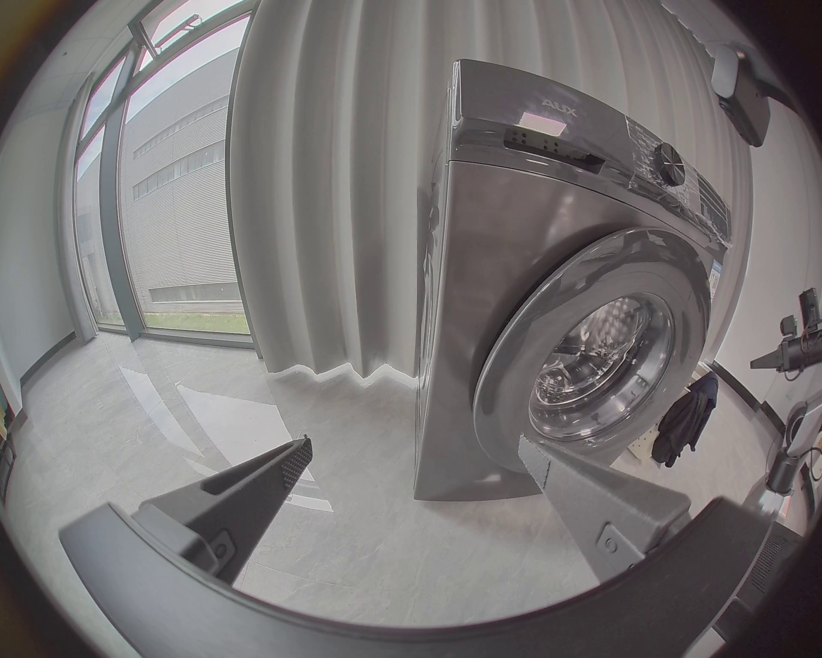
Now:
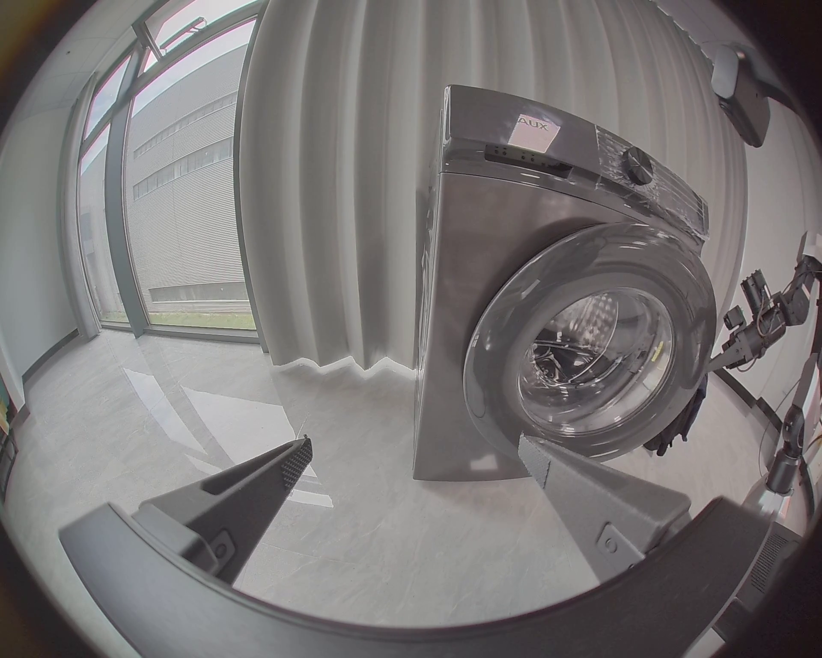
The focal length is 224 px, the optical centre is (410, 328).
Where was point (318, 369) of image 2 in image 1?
[315, 377]
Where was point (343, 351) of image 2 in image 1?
[340, 358]
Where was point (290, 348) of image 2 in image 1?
[286, 354]
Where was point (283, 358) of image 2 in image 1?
[278, 365]
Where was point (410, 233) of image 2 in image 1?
[411, 233]
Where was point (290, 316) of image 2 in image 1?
[284, 322]
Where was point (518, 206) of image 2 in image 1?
[544, 204]
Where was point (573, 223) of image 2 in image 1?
[605, 226]
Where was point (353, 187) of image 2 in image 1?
[349, 184]
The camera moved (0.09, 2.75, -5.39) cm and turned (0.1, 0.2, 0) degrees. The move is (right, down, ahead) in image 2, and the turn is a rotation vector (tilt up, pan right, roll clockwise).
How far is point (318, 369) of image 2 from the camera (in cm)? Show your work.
Match in image 1: (315, 377)
Lens distortion: small
With the camera's turn undone = (315, 377) rotated by (-0.1, -0.2, 0) degrees = (314, 377)
Parallax in y = 377 - 369 = 8 px, too small to triangulate
Depth ≈ 101.3 cm
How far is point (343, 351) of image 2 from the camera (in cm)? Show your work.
Match in image 1: (340, 358)
Lens distortion: small
With the camera's turn undone = (340, 358) rotated by (-0.1, -0.2, 0) degrees = (339, 358)
Parallax in y = 358 - 351 = 7 px, too small to triangulate
Depth ≈ 102.9 cm
